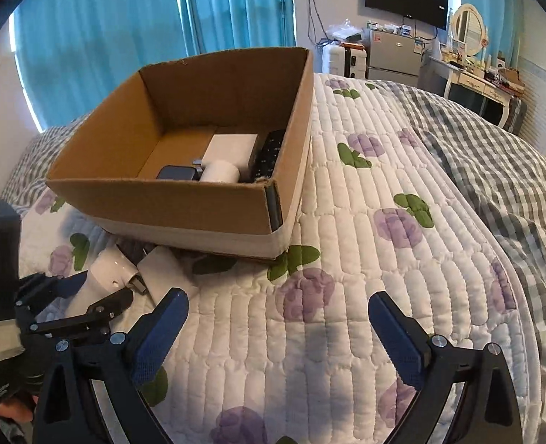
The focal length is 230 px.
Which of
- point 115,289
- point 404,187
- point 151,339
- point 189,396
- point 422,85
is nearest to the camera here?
point 151,339

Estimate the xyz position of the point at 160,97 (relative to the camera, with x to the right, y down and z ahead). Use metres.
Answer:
(-0.150, -0.166, 0.245)

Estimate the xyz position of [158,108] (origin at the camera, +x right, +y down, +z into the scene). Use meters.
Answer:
(-0.161, -0.158, 0.261)

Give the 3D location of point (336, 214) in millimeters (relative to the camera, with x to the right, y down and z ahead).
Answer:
(54, -7, 191)

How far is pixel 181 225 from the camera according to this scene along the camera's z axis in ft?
0.42

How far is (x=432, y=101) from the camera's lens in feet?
0.93

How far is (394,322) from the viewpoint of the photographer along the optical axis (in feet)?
0.25

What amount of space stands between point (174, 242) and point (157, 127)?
0.21m

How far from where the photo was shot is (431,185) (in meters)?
0.19

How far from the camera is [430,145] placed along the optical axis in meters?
0.24

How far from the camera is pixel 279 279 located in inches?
6.89

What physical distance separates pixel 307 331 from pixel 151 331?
0.10 meters

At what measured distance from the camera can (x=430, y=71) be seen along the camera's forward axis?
1.20 metres

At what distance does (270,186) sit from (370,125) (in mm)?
241

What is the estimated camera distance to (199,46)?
153.1 centimetres

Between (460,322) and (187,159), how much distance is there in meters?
0.31

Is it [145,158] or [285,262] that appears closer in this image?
[285,262]

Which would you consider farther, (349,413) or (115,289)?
(115,289)

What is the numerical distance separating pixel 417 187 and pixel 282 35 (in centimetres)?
201.9

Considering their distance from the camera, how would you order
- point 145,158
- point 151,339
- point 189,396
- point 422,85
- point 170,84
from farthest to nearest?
point 422,85 → point 145,158 → point 170,84 → point 189,396 → point 151,339

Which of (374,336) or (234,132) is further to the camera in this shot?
(234,132)

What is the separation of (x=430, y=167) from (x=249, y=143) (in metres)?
0.20

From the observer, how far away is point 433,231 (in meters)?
0.16
